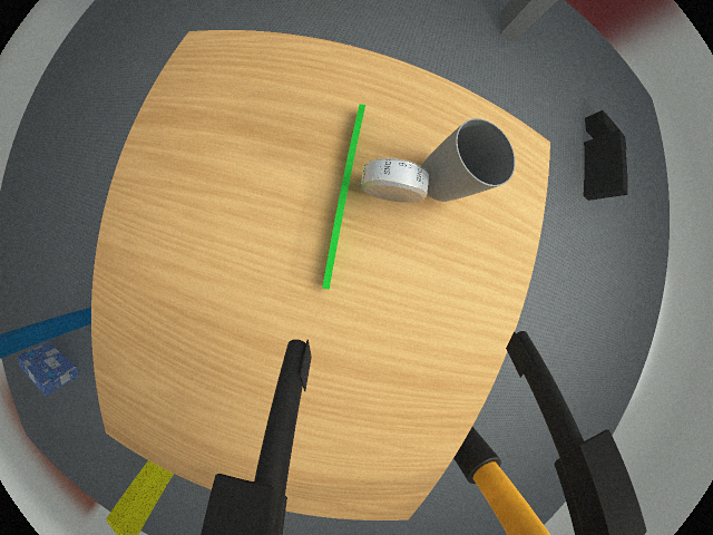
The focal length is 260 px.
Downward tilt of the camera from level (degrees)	83
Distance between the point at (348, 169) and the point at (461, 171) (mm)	150
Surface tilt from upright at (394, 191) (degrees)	1
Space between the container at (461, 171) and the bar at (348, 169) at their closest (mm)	98
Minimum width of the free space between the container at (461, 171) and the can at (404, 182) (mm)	6
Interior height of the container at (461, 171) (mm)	126
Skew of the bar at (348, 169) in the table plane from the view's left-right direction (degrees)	79
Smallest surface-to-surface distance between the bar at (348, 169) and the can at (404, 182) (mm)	17
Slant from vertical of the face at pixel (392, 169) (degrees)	72
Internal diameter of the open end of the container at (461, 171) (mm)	78
